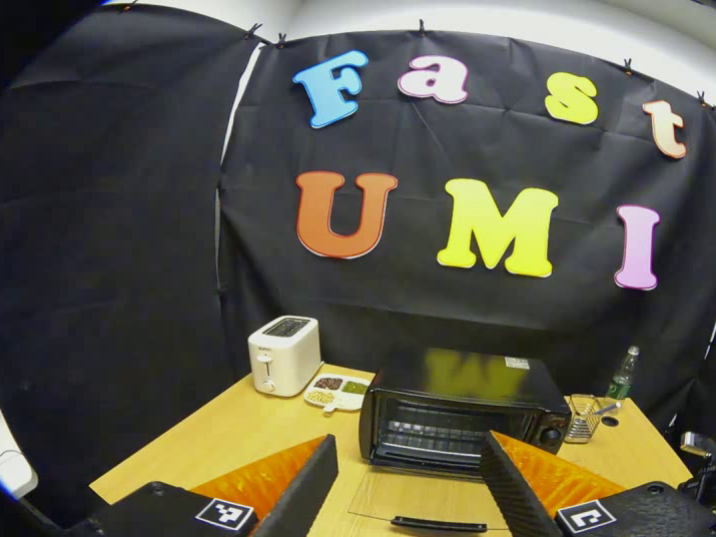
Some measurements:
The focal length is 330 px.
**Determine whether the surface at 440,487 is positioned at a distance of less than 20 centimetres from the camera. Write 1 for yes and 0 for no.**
0

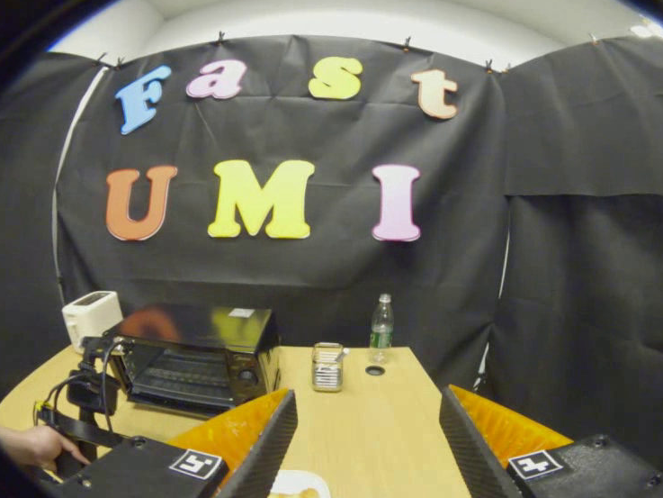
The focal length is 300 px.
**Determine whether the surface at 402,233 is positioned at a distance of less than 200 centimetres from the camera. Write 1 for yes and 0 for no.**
1

